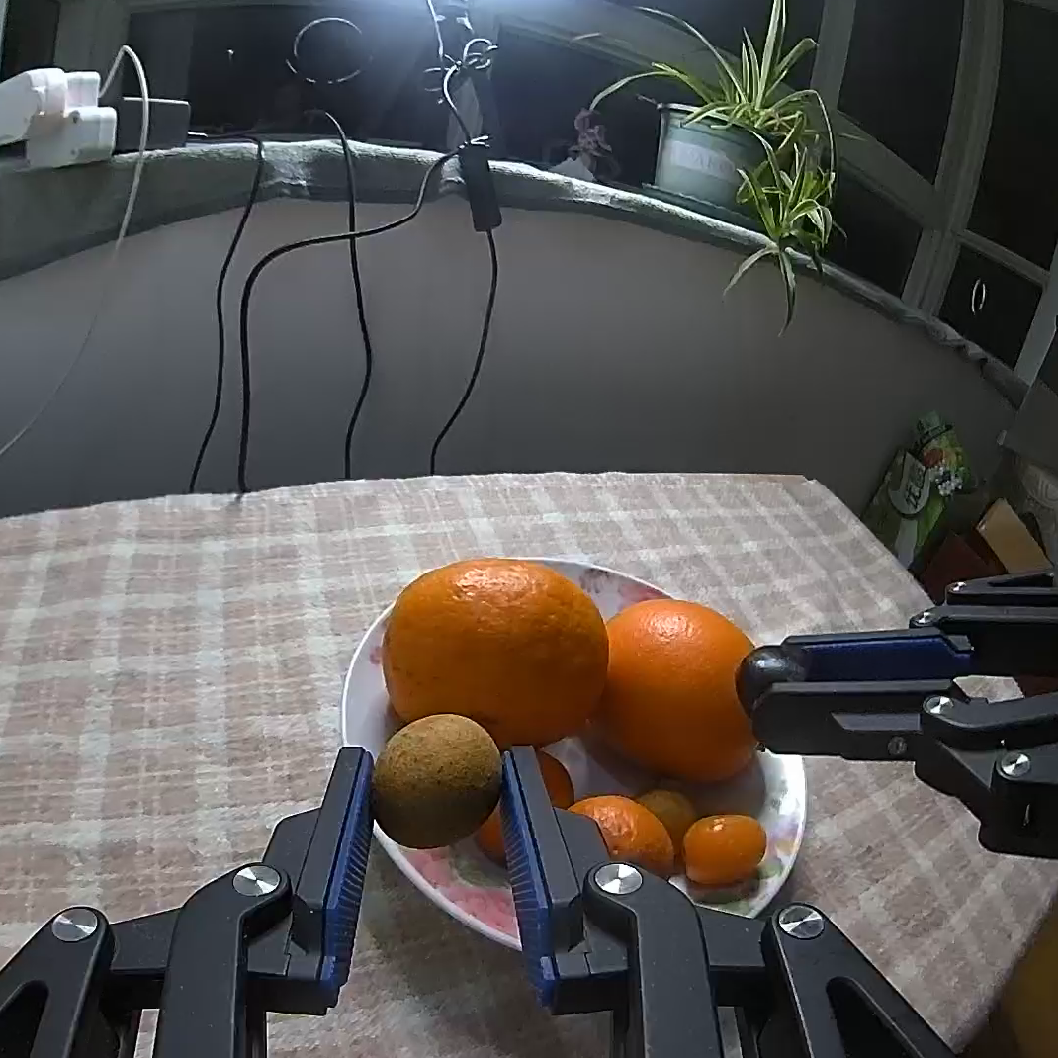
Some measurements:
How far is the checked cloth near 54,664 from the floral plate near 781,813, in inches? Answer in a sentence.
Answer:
A string stretched from the checked cloth near 54,664 to the floral plate near 781,813 would measure 11.8 inches.
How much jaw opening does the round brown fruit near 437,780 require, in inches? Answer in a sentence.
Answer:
The width across the round brown fruit near 437,780 works out to 0.9 inches.
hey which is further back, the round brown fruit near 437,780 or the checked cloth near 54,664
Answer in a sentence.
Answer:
Depth comparison of the round brown fruit near 437,780 and the checked cloth near 54,664: the farther is the checked cloth.
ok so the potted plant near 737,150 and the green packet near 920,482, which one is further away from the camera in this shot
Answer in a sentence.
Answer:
For the potted plant near 737,150 versus the green packet near 920,482, the deeper object is the green packet.
